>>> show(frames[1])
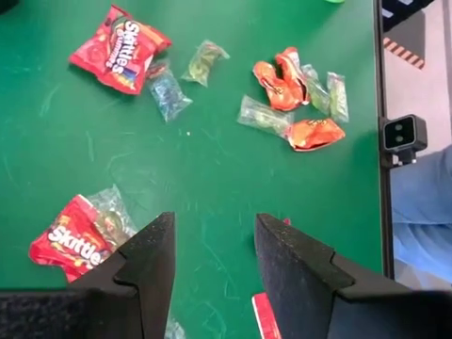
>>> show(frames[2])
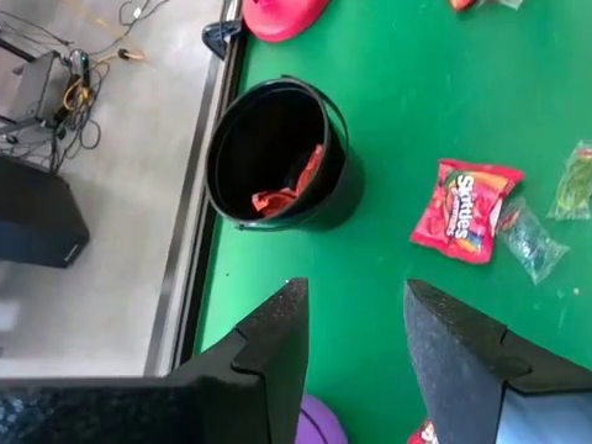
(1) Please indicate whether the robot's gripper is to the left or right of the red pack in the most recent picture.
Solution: Left
